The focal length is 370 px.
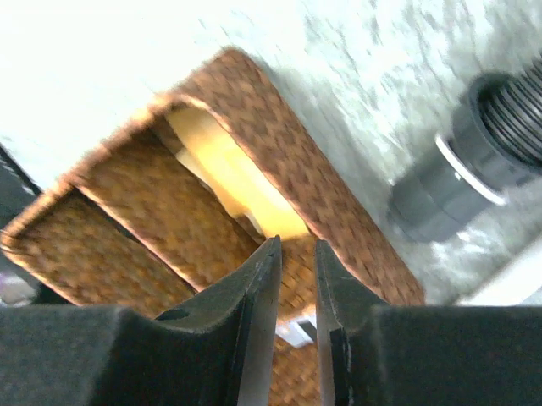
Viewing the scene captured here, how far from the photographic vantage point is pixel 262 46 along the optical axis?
8.91 inches

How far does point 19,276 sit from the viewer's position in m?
0.391

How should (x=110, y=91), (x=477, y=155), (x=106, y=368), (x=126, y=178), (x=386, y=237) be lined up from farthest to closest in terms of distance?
(x=386, y=237) > (x=110, y=91) > (x=126, y=178) > (x=477, y=155) > (x=106, y=368)

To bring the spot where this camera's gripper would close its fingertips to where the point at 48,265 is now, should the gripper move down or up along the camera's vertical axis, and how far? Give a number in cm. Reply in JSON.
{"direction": "down", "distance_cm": 2.6}

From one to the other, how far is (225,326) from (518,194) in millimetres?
262

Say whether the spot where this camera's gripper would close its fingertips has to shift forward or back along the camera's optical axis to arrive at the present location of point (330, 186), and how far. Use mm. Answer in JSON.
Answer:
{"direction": "forward", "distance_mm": 85}

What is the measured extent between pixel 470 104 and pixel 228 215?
0.624 ft

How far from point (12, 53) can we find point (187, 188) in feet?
0.471

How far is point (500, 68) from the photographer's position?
20.4cm

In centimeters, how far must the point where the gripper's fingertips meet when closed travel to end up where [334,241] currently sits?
6.2

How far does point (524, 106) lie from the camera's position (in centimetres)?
17.3

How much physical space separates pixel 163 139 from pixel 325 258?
19.4 cm

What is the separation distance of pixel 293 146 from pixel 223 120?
5.7cm

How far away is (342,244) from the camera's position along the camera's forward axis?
0.212 metres

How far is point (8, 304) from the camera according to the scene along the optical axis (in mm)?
423

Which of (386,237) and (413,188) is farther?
(386,237)

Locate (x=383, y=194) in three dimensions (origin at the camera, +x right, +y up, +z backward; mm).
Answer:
(84, 6, -268)

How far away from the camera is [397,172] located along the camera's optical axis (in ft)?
0.838

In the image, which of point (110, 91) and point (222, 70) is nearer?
point (222, 70)

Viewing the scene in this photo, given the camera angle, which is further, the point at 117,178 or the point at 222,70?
the point at 117,178

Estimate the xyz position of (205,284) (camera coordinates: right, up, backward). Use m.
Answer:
(-0.042, -0.053, -0.246)

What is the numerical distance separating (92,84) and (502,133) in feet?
0.851

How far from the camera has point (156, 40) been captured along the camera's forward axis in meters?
0.237

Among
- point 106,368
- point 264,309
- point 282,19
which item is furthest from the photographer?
point 282,19

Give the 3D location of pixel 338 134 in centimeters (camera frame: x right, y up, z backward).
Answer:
(4.6, 4.7, -24.8)

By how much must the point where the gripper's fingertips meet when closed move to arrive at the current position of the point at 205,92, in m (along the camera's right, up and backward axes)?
(-0.040, 0.069, -0.024)

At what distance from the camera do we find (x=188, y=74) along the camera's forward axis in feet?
0.804
